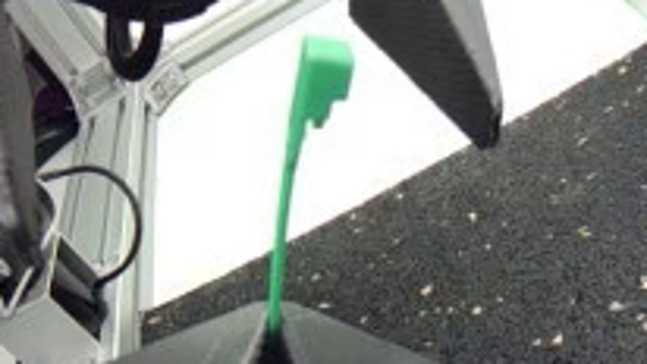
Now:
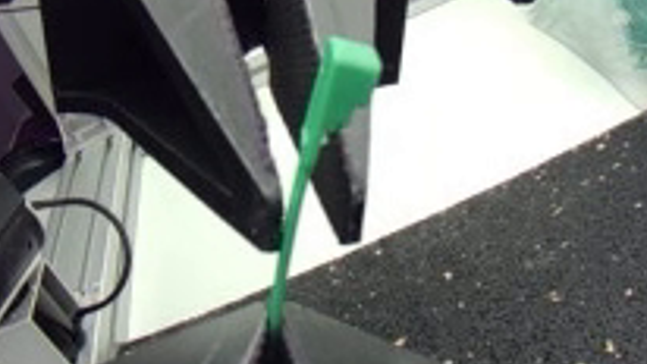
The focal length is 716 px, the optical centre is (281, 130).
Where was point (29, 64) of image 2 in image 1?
[35, 36]
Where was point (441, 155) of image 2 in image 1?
hidden
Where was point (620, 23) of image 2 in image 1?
out of view
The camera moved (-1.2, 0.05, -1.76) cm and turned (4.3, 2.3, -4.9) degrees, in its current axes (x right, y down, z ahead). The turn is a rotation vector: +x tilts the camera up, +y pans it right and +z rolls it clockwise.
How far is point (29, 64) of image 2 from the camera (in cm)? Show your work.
Same point in image 1: (35, 36)
Lens distortion: too large to triangulate
Depth: about 73.4 cm
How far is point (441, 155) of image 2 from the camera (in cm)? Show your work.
Same point in image 1: hidden, so can't triangulate
Depth: about 53.9 cm
